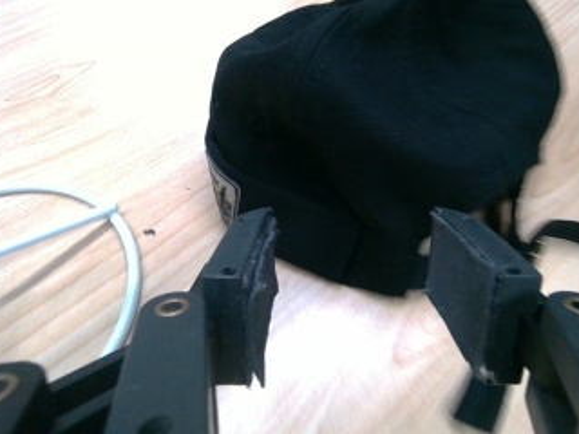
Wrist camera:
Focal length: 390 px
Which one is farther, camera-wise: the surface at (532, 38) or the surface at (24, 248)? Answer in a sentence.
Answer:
That would be the surface at (24, 248).
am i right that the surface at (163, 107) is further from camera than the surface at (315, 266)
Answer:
Yep
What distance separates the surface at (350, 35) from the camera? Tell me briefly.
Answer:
Around 14.3 cm.
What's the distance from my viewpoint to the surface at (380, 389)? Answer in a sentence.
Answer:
I'd say 15.8 cm.
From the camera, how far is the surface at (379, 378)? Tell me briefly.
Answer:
Maybe 16.0 cm.
